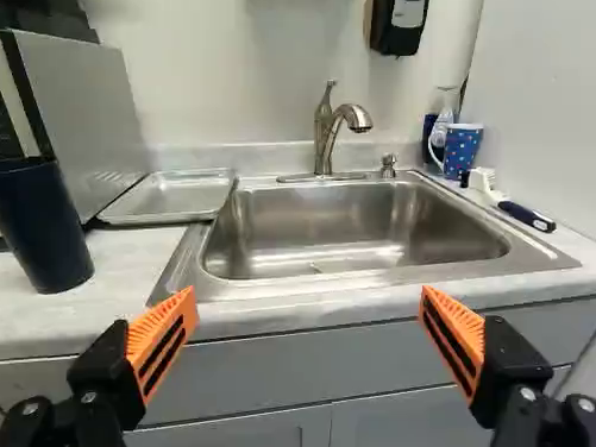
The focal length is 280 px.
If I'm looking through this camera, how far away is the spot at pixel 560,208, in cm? 54.2 cm.
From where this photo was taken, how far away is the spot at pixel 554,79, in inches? 21.3 in.
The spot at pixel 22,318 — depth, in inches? 13.8 in.
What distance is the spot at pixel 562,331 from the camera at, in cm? 44.2 cm.
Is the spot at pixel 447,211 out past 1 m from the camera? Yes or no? No.
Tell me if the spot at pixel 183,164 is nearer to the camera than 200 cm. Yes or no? Yes.
